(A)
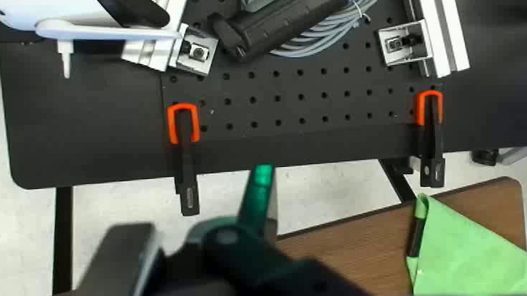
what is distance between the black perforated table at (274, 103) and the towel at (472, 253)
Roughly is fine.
12 in
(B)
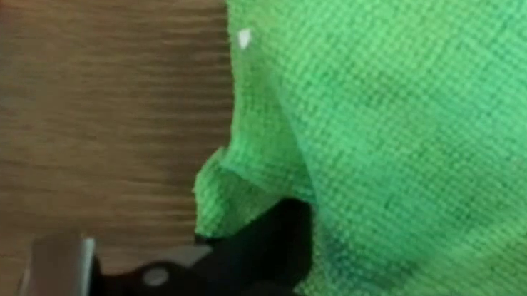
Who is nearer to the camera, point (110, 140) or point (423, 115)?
point (423, 115)
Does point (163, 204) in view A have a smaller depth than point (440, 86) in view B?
no
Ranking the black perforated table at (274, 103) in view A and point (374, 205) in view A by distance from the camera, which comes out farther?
point (374, 205) in view A
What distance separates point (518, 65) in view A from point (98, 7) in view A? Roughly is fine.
18 in
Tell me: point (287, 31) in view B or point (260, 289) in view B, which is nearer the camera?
point (260, 289) in view B
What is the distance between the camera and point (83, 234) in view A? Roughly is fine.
51 in
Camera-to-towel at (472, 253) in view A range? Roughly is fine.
25 in
